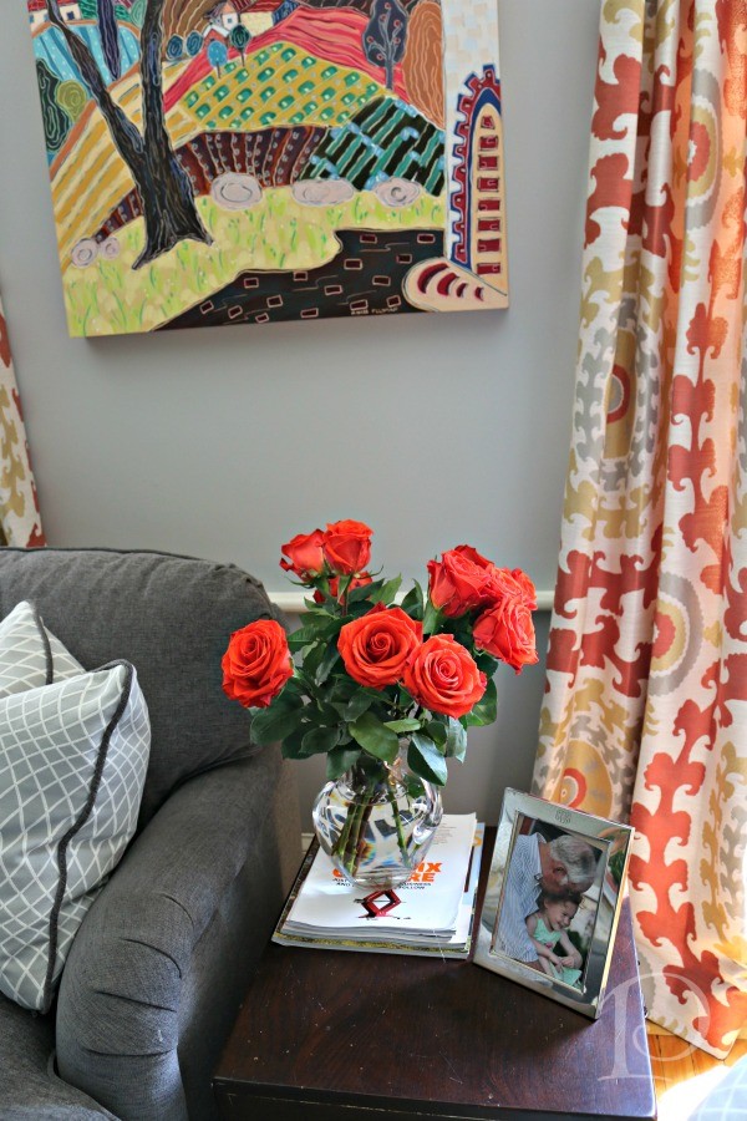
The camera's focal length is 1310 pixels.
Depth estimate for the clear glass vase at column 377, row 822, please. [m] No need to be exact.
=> 1.47 meters.
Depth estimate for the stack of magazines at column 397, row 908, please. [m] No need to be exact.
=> 1.52 meters.
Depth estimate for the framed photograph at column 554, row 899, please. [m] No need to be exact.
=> 1.43 meters.
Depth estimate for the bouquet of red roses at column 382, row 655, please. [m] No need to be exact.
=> 1.35 meters.
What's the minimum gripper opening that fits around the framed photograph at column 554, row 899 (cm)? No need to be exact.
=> 15 centimeters.
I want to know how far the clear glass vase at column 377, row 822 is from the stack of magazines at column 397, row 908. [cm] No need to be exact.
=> 12 centimeters.
